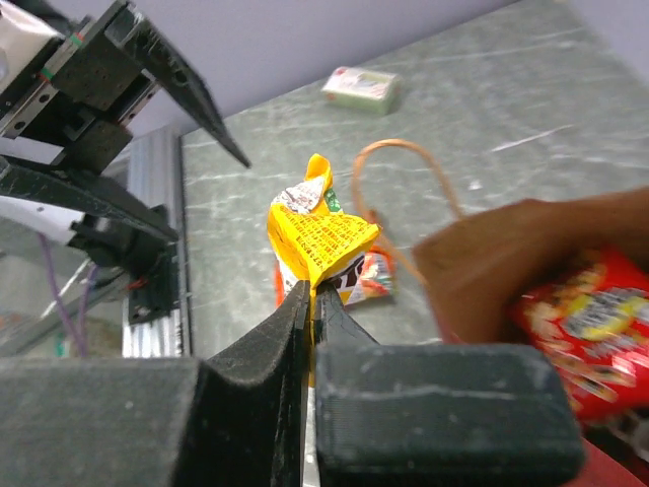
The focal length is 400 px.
The distance from the surface at x=500, y=22 to the surface at x=147, y=200 is 678 millimetres.
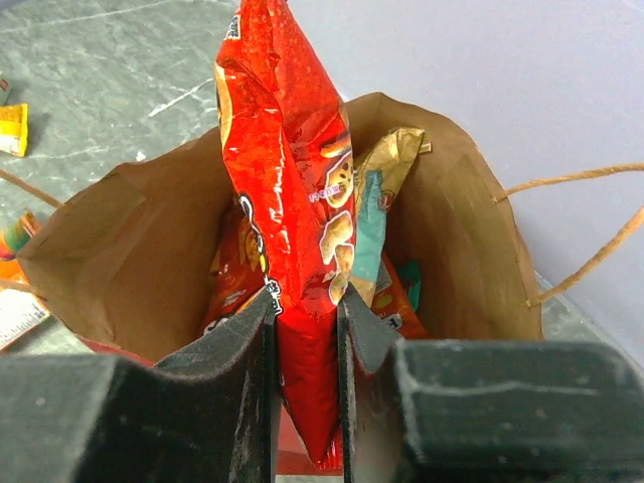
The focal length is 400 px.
The distance from the surface at x=628, y=303 to the surface at x=337, y=374 is 487 millimetres.
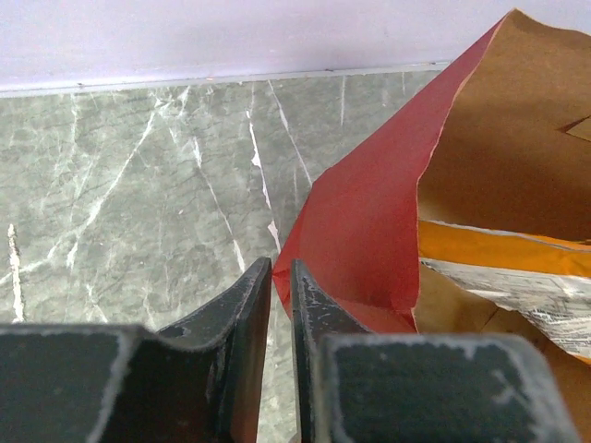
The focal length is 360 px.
The distance from the surface at x=405, y=44 to the surface at x=367, y=125 is 107 millimetres.
